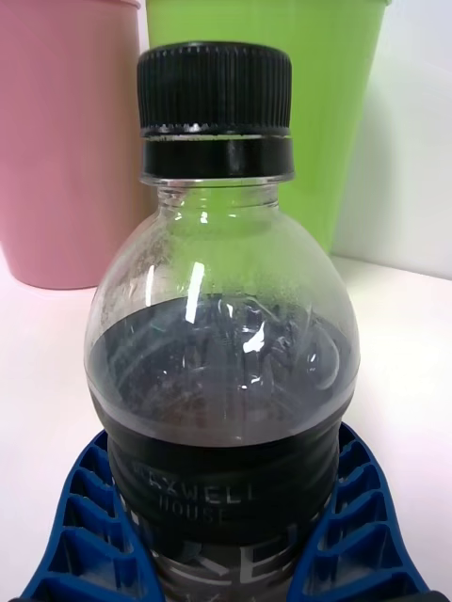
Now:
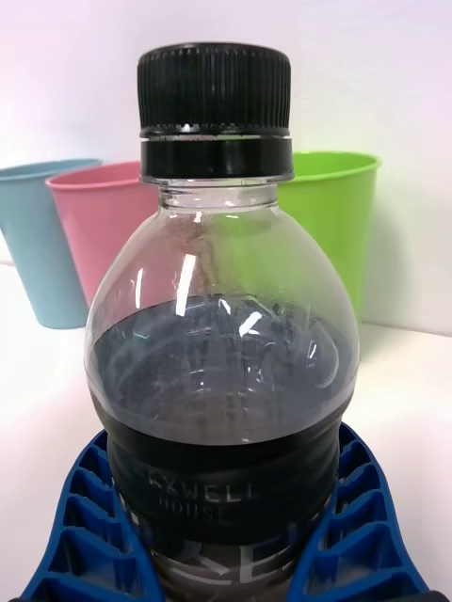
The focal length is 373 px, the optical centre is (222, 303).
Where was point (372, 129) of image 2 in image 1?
out of view
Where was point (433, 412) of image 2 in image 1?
[413, 354]
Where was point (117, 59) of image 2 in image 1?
out of view
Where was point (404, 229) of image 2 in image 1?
[399, 133]
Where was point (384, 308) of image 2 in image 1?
[361, 237]
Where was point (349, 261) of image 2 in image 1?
[333, 143]
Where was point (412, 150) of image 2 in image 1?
[427, 16]
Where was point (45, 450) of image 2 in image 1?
out of view
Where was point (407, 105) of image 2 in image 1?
out of view
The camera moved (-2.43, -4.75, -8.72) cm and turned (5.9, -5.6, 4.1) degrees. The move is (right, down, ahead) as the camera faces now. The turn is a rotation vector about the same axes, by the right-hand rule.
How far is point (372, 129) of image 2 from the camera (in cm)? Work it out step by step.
In image 1: out of view, so can't triangulate
Estimated depth ≈ 38.6 cm
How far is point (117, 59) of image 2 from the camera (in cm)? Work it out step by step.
In image 1: out of view, so can't triangulate
Estimated depth ≈ 48.2 cm
